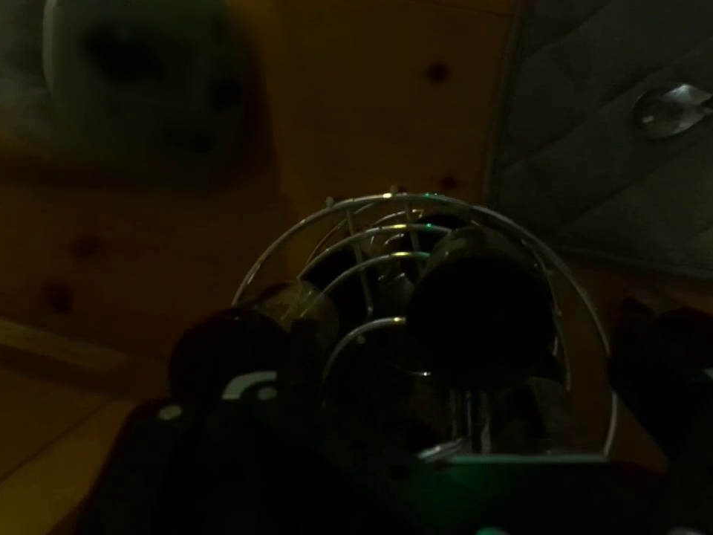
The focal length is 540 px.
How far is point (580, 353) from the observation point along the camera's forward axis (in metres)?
0.391

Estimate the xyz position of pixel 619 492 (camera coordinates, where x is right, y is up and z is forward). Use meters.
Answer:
(0.042, -0.036, 0.087)

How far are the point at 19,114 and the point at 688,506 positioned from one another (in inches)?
11.27

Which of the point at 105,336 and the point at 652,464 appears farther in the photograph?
the point at 105,336

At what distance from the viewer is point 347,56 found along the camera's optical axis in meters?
0.390

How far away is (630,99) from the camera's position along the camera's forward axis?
1.161 ft

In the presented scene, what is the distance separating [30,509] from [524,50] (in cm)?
39.6

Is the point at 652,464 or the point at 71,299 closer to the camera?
the point at 652,464

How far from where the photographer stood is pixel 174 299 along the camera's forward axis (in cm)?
44.4

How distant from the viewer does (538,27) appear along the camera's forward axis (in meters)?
0.359

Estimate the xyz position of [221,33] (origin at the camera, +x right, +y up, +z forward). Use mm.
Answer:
(-84, 146, 342)

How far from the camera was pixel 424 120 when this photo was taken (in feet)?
1.270

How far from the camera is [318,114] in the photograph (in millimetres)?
400

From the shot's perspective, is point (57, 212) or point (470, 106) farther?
point (57, 212)

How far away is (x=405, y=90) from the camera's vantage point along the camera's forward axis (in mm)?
386

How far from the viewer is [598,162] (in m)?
0.364

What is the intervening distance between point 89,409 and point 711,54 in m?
0.467

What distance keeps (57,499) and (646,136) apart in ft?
1.352

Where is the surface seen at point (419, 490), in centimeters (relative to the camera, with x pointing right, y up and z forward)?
(0.9, -3.2, 7.8)

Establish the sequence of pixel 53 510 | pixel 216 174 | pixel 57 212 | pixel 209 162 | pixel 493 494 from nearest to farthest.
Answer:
pixel 493 494, pixel 53 510, pixel 209 162, pixel 216 174, pixel 57 212

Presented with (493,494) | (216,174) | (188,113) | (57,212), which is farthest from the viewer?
(57,212)

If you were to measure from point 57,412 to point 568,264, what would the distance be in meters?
0.360

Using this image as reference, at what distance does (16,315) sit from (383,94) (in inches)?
14.21
